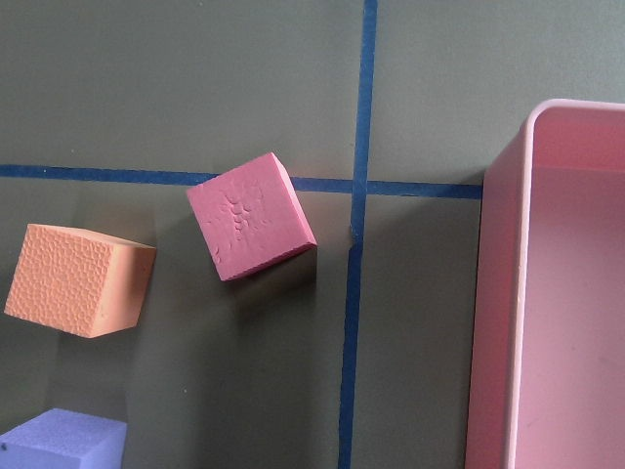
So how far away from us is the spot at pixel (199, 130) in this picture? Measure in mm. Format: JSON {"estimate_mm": 344}
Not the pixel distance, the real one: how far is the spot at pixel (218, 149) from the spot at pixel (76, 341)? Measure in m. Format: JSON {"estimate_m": 0.182}
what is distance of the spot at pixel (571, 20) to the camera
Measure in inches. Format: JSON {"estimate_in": 12.8}
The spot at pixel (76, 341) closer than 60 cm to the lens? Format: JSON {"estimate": true}
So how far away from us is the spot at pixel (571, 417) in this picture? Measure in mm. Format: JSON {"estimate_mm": 306}
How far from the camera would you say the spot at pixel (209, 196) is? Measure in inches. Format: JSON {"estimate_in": 11.1}
